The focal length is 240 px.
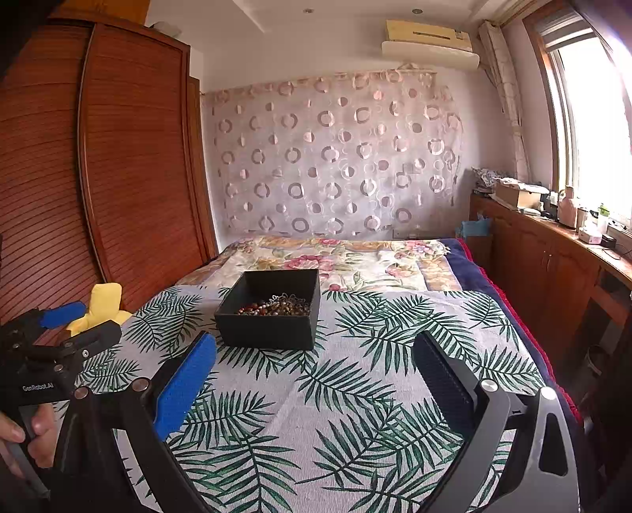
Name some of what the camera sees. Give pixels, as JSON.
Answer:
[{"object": "wooden counter", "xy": [561, 253]}, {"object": "wooden wardrobe", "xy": [98, 178]}]

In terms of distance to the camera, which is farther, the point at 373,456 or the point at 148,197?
the point at 148,197

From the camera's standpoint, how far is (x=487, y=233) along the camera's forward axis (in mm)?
1507

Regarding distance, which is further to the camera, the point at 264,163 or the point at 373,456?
the point at 264,163

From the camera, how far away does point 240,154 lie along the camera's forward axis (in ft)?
6.643

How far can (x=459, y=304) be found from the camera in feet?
1.143

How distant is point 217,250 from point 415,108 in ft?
7.731

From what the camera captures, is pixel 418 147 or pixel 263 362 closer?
pixel 263 362

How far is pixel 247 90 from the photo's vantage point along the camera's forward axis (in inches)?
69.31

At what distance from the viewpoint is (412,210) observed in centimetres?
197.9

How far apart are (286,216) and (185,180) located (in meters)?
1.134

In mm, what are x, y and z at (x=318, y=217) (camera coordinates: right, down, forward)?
(35, -440, 2172)

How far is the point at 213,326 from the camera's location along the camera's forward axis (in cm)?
36.0

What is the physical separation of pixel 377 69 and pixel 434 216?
1424 millimetres

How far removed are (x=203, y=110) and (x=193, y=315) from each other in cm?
237.9

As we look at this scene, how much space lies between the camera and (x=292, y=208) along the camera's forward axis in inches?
85.62

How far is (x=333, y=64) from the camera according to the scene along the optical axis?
1.580m

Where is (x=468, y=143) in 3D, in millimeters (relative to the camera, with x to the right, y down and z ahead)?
(1360, -1093, 1635)
